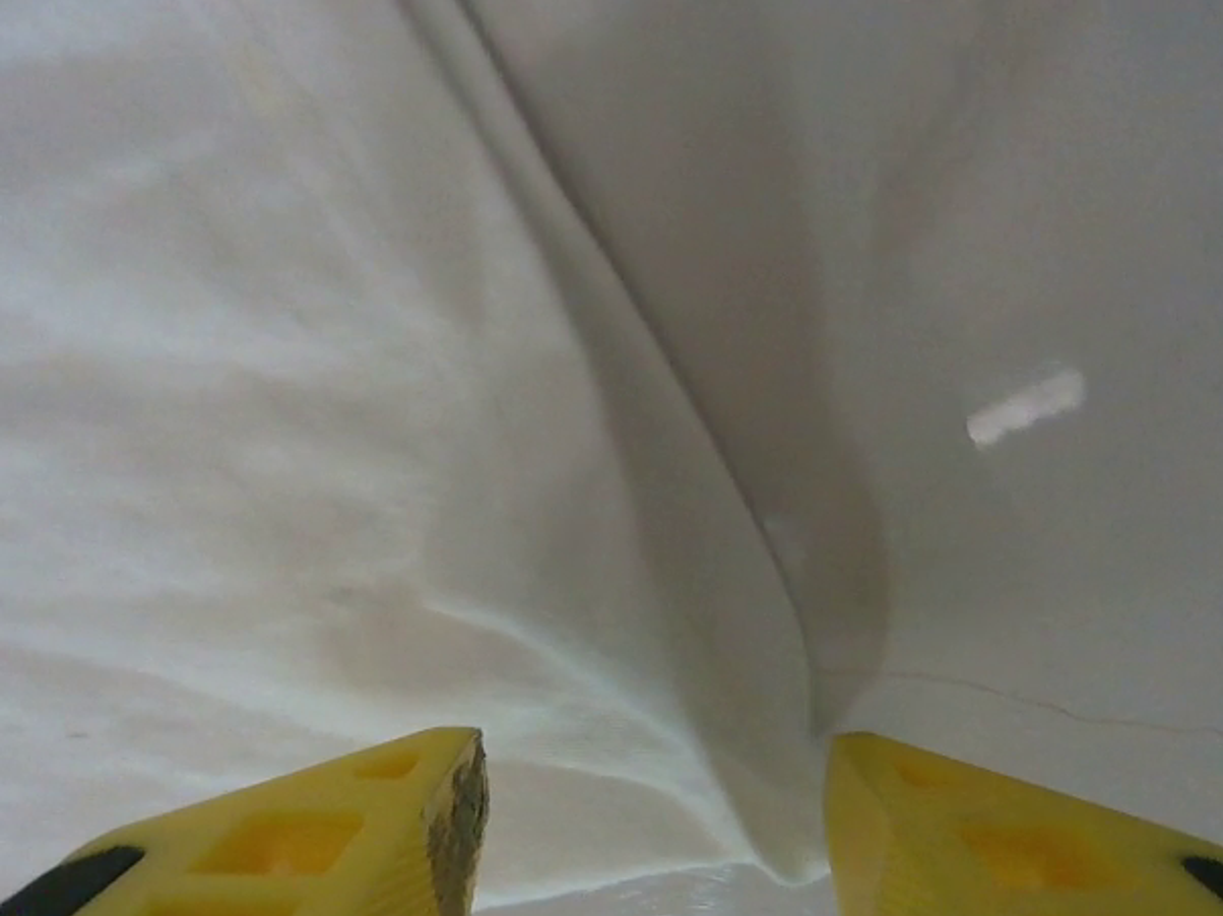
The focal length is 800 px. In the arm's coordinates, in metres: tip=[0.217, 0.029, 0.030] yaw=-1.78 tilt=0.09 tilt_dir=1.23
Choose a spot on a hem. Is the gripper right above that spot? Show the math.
Hem: pixel (762, 689)
Going straight down, the gripper lands at: (666, 687)
Error right in the image ≈ 0.013 m
Error up in the image ≈ -0.001 m
Image right, in the arm's axes = (cos(yaw), sin(yaw)) = (cos(-1.78), sin(-1.78)) = (-0.208, -0.978)
Image up, in the arm's axes = (-sin(yaw), cos(yaw)) = (0.978, -0.208)
Move = error right × image right + error up × image up = 0.013 × (-0.208, -0.978) + (-0.001) × (0.978, -0.208) = (-0.004, -0.013) m
New position = tip + move = (0.217, 0.029) + (-0.004, -0.013) = (0.213, 0.016) m
Distance to move = √((-0.004)² + (-0.013)²) = 0.014 m
Lined up (within 0.02 m)? 0.014 < 0.02, so yes
